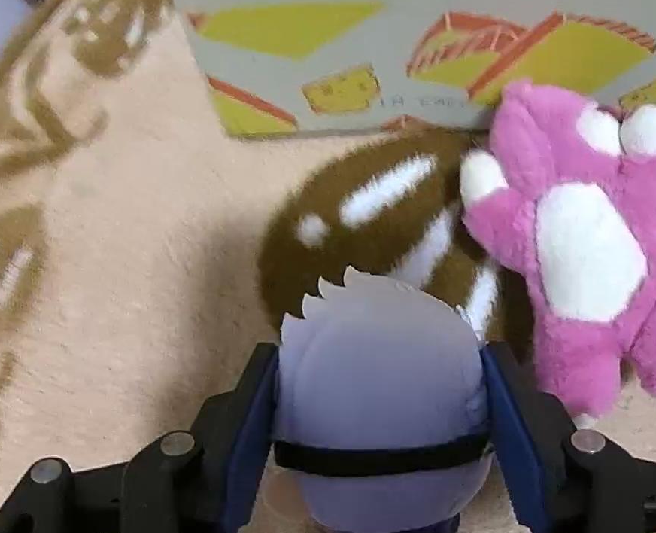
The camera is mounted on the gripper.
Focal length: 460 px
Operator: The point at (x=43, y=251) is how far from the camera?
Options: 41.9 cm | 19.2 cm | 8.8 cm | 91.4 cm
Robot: 19.2 cm
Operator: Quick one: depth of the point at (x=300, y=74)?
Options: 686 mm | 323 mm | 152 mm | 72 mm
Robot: 152 mm
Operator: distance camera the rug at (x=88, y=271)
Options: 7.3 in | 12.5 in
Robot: 7.3 in
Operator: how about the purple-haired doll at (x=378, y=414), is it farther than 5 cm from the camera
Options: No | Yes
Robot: Yes
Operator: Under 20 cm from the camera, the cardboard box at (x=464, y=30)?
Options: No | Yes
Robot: Yes
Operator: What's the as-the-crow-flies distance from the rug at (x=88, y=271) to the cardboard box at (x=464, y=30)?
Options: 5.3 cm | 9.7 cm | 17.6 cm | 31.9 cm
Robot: 17.6 cm
